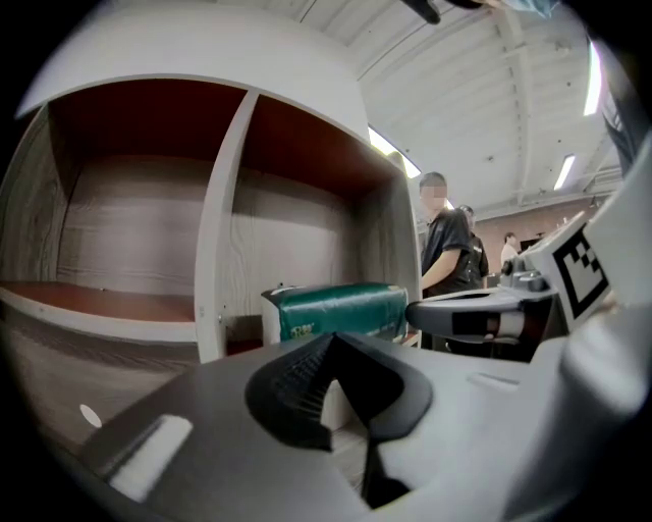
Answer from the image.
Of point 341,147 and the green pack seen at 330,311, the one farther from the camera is point 341,147.
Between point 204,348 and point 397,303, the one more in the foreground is point 204,348.
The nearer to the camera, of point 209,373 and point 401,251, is point 209,373.
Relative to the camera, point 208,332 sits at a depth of 0.070 m.
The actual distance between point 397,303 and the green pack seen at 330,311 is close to 0.087 m.
